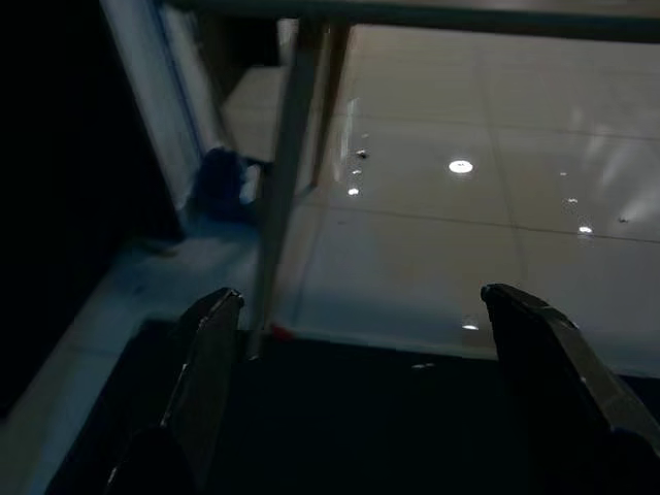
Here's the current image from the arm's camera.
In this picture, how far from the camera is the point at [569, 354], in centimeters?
7.6 cm
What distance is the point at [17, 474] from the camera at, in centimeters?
79.8 cm
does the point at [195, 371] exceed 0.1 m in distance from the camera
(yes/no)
no
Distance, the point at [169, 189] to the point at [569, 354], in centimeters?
112.7 cm
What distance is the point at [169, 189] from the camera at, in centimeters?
109.0 cm
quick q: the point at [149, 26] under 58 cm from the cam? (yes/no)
no
